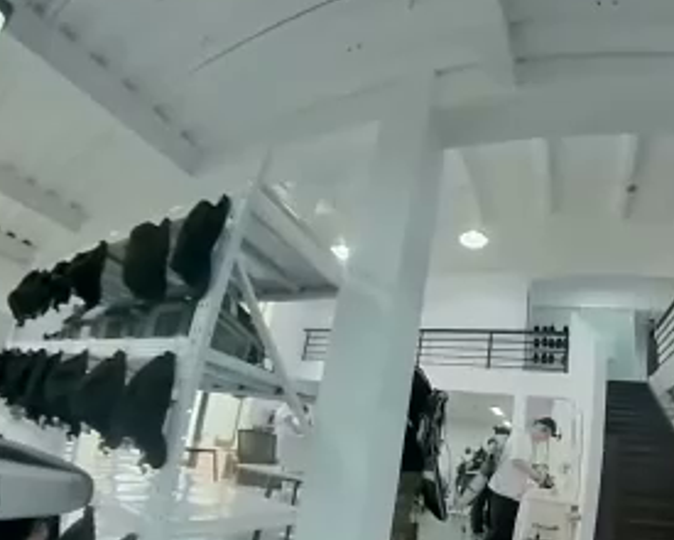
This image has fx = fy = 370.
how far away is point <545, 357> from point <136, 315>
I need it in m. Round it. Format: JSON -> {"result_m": 6.91}
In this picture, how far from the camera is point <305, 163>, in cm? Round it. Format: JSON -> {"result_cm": 197}
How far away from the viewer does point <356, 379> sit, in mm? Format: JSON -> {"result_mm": 1059}
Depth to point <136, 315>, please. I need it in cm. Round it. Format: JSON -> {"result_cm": 130}
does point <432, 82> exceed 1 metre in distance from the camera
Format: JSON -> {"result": true}
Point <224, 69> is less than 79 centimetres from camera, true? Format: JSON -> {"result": false}
